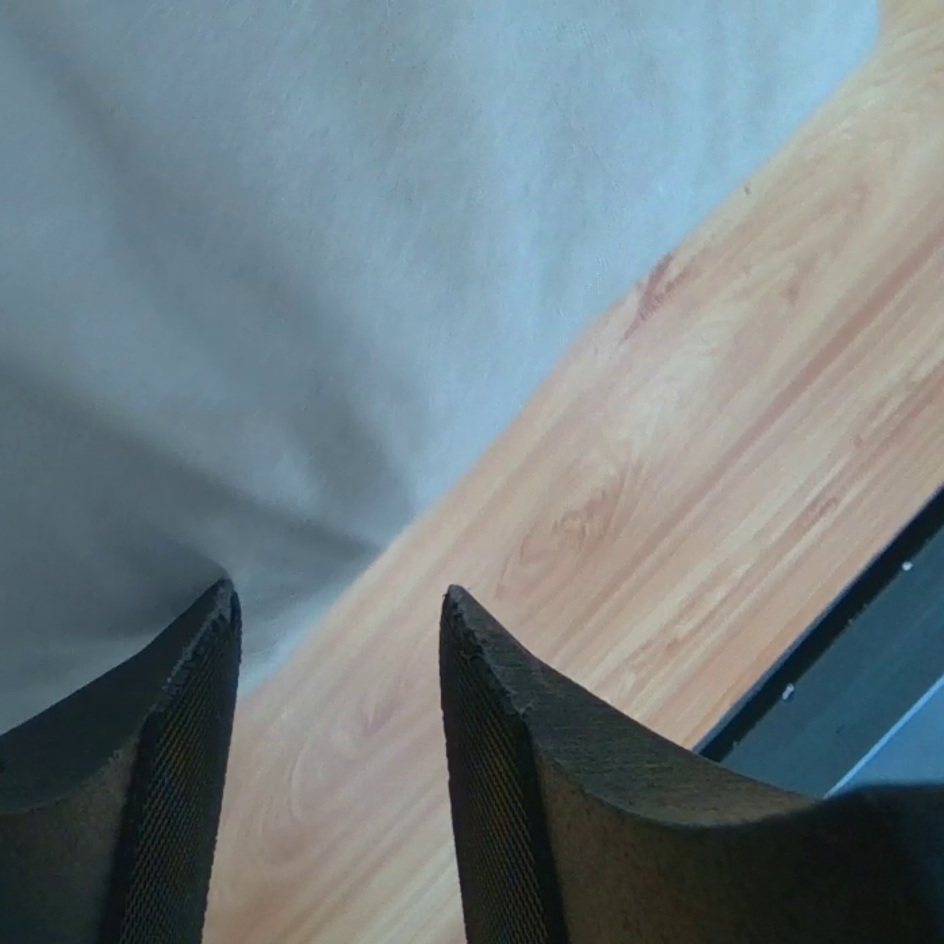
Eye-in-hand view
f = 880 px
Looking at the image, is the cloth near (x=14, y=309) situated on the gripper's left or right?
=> Left.
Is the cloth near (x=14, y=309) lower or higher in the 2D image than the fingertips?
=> Higher.
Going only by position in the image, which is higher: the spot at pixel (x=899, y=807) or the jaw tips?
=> The jaw tips.
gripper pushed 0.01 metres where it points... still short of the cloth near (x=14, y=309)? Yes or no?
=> Yes.
